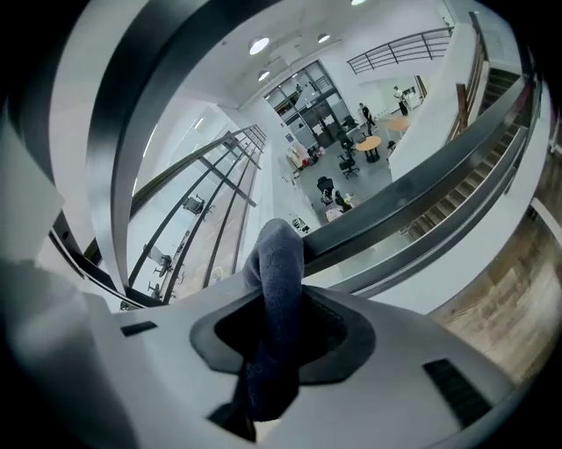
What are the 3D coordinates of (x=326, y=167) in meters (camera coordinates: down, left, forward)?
(-2.732, -2.355, 6.406)

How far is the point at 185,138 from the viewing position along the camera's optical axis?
3.76 m

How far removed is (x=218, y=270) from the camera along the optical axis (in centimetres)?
87.6

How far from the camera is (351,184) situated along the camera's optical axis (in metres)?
4.66

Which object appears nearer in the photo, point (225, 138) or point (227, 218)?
point (227, 218)

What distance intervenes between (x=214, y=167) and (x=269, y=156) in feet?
6.40

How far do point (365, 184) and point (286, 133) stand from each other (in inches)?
198.89

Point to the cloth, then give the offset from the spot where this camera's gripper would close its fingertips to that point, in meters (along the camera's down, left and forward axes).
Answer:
(277,289), offset (0.002, -0.004, -0.008)

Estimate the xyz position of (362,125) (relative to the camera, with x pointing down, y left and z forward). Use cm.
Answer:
(-549.1, -471.2, 599.0)

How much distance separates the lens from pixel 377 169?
4.25m

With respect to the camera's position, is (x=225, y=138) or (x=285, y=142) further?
(x=285, y=142)

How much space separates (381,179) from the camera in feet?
12.83

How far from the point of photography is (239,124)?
13.008 feet

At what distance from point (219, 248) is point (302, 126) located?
8.12m

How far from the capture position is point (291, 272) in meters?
0.10

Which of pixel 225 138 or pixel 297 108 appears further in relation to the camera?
pixel 297 108

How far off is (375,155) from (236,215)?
590.1cm

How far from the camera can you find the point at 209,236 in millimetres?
966
